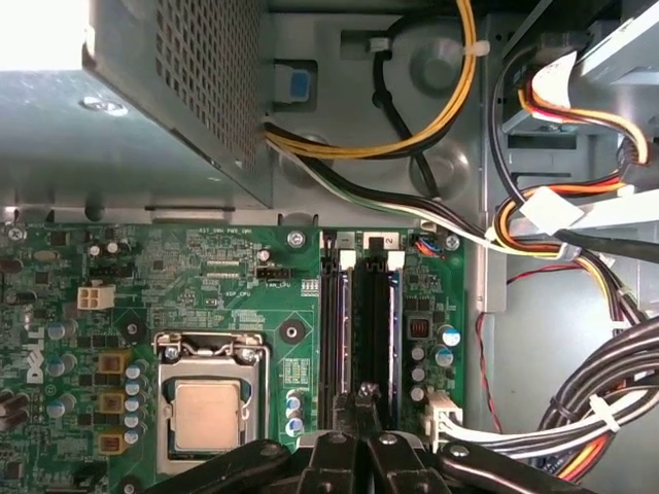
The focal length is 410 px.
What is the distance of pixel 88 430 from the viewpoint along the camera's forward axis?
0.189 metres

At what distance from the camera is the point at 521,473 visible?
9.0 centimetres

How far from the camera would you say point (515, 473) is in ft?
0.295

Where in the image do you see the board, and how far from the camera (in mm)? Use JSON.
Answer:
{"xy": [207, 298], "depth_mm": 190}

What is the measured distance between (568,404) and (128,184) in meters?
0.172

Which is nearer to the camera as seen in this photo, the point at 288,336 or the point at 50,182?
the point at 50,182

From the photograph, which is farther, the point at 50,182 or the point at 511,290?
the point at 511,290

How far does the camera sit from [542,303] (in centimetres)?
20.3

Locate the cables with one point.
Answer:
(577,413)

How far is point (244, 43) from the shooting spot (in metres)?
0.137

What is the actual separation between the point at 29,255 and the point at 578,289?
268 mm

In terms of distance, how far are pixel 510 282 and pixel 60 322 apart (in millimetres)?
215

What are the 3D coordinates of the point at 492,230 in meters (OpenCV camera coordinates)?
(0.070, -0.010, 0.173)

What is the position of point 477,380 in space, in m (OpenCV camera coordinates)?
(0.071, 0.061, 0.192)

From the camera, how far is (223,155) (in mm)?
114

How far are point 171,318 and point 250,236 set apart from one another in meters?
0.053

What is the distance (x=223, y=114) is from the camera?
0.113 m

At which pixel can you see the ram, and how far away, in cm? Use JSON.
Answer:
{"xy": [362, 341], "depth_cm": 17.5}

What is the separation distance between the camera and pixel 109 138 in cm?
8.2
